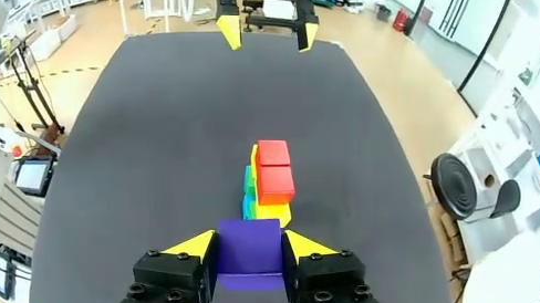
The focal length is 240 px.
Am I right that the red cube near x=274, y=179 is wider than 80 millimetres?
No.
